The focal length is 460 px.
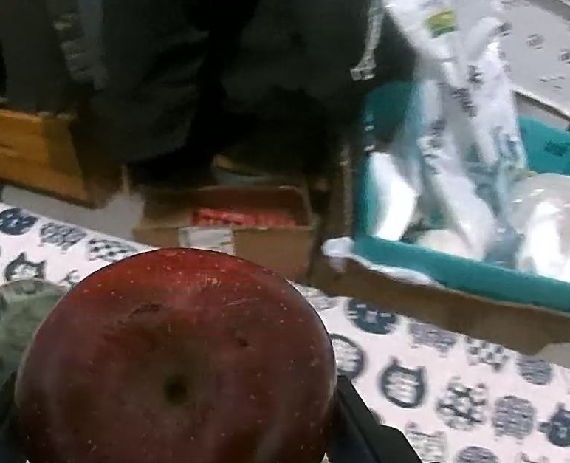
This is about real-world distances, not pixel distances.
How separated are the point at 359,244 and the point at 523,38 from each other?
1.307 feet

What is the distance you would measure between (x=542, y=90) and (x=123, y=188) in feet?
2.56

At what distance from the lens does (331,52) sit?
46.7cm

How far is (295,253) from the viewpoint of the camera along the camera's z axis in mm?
680

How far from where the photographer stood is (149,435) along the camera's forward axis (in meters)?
0.08

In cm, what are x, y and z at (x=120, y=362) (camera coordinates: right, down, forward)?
(-3.2, 2.6, 8.4)

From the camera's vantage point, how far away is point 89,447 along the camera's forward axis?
3.02 inches

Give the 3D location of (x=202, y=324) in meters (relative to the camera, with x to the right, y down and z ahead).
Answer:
(-0.017, 0.019, 0.092)

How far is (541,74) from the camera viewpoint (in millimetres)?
559

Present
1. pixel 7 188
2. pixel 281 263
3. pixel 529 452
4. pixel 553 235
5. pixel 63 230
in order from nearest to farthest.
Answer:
pixel 529 452 < pixel 63 230 < pixel 553 235 < pixel 281 263 < pixel 7 188

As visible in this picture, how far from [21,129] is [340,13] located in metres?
0.60

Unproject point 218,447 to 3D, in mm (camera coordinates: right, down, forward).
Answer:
(-12, 42, 81)

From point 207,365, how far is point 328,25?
0.44 metres

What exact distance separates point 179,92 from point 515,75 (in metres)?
0.47

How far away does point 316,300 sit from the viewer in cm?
32.0

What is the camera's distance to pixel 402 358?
12.12 inches

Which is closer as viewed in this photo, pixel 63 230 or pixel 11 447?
pixel 11 447

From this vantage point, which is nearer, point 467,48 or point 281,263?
point 467,48

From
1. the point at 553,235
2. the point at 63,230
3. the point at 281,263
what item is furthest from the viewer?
the point at 281,263

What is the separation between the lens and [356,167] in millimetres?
496

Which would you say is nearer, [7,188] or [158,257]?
[158,257]

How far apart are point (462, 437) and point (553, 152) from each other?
48.2 centimetres

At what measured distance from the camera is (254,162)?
2.619ft
